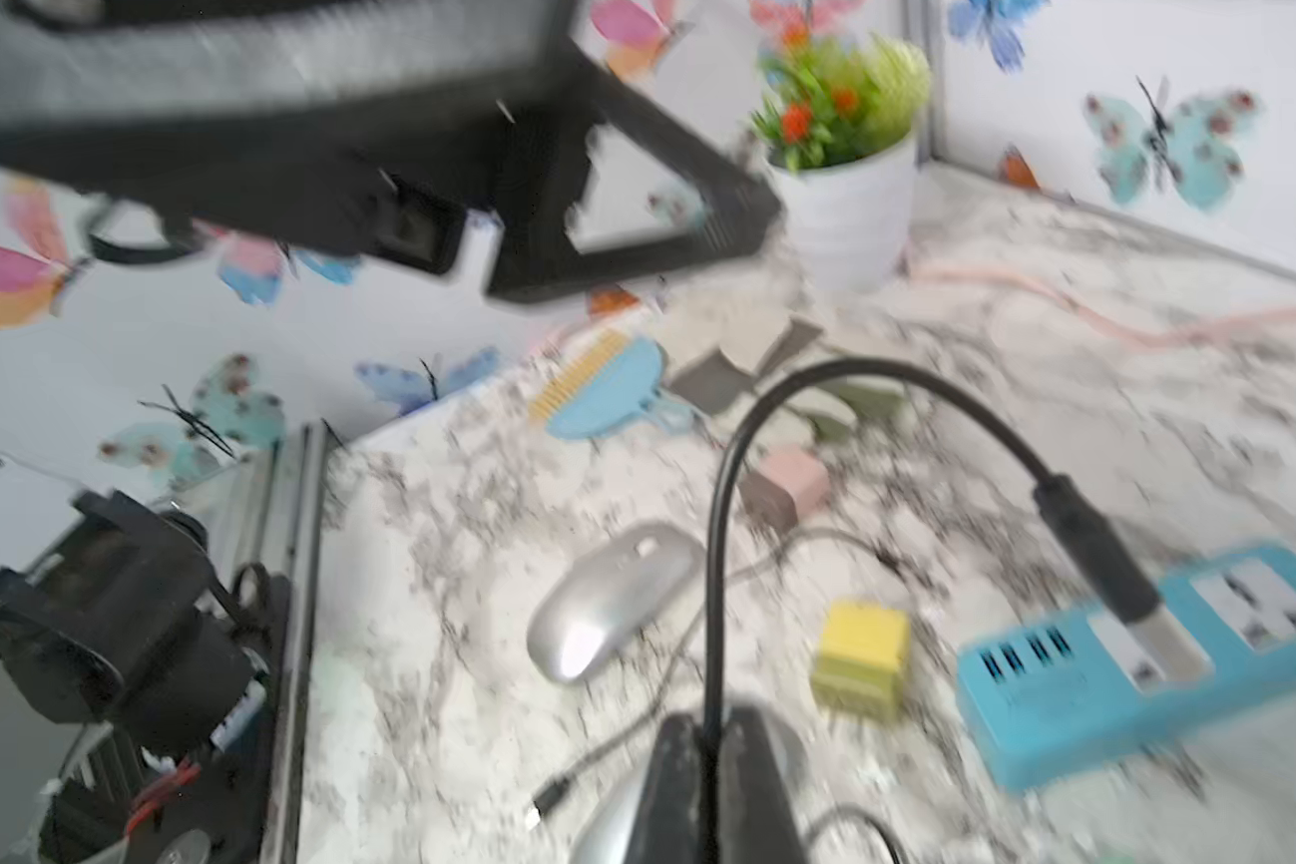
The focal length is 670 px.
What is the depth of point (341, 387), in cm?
67.4
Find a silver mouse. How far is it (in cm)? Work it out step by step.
Location: (624, 584)
Edge pixels: (578, 559), (640, 629)
Apparent size = √((640 - 578)² + (629 - 559)²) = 94 px
Actual size ≈ 5.5 cm
Distance from the camera = focal length × actual size / apparent size = 670 × 5.5 / 94 = 39.2 cm
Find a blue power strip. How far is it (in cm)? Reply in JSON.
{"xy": [1070, 699], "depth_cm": 27.5}
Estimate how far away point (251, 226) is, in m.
0.103
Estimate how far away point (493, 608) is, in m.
0.434
